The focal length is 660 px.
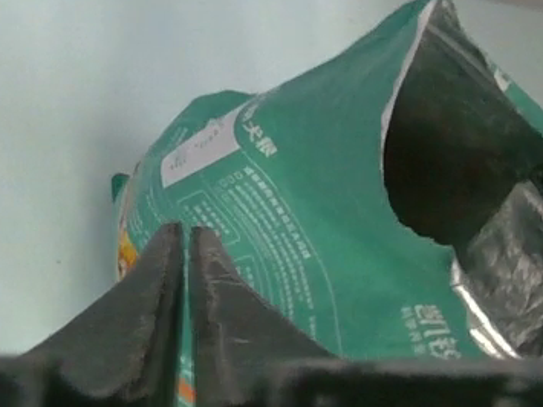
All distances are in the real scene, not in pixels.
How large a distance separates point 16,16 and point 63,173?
16.7 cm

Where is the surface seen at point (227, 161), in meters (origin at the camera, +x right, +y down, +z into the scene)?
(-0.018, -0.017, 0.261)

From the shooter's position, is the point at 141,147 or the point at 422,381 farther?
the point at 141,147

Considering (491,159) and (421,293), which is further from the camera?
(491,159)

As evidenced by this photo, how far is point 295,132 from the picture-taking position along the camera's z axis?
248 mm

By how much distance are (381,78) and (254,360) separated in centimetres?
16.7

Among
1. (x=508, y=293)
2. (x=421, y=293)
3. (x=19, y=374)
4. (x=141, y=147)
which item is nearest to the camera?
(x=19, y=374)

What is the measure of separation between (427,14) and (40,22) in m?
0.472

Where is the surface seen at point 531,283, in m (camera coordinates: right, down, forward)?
(0.094, 0.029, 0.258)

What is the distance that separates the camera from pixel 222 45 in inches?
24.95

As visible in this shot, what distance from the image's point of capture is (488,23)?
70.9cm

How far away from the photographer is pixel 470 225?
26.9 cm

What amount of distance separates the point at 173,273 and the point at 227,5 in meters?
0.575

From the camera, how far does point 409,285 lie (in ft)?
0.742

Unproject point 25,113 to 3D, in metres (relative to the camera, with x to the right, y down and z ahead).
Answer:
(-0.224, -0.081, 0.572)

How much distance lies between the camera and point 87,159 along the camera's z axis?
0.573 meters

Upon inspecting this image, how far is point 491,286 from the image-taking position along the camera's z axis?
0.845 ft

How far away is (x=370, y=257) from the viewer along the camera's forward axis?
231mm

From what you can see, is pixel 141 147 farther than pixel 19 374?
Yes

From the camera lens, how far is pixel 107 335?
0.275 feet

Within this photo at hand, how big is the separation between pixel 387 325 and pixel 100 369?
0.170 m

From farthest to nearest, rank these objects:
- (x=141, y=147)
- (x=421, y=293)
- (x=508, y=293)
(x=141, y=147) > (x=508, y=293) > (x=421, y=293)

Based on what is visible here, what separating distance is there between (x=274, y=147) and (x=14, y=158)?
0.384 metres
